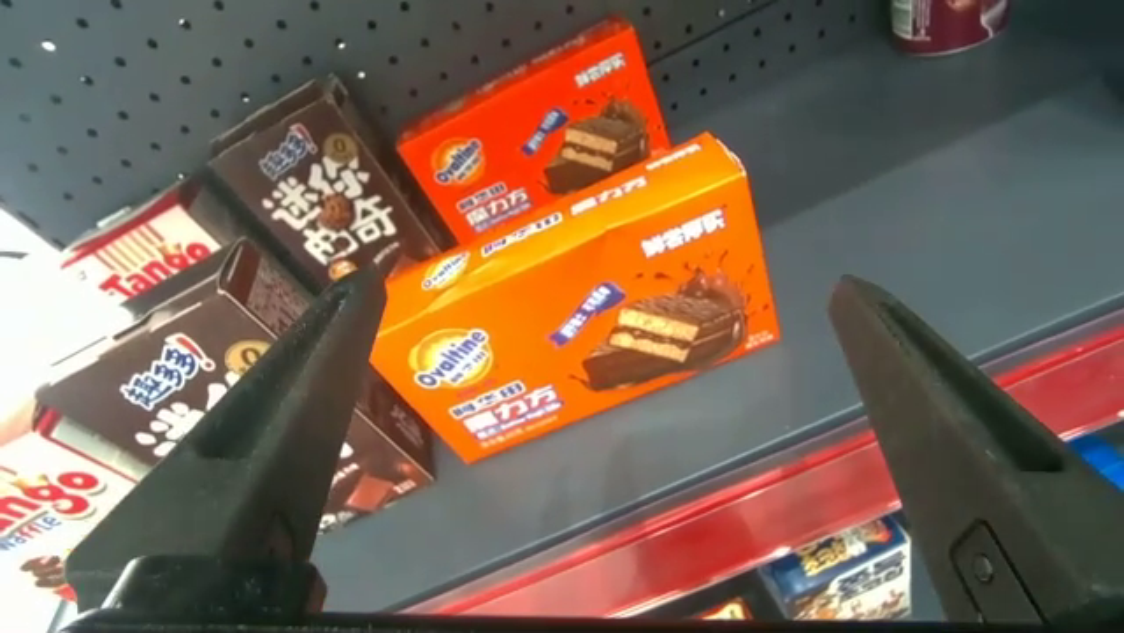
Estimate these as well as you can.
The length of the orange box near column 583, row 308 is about 17.1 centimetres.
Seen from the camera, the orange box near column 583, row 308 lies at a depth of 24.9 centimetres.
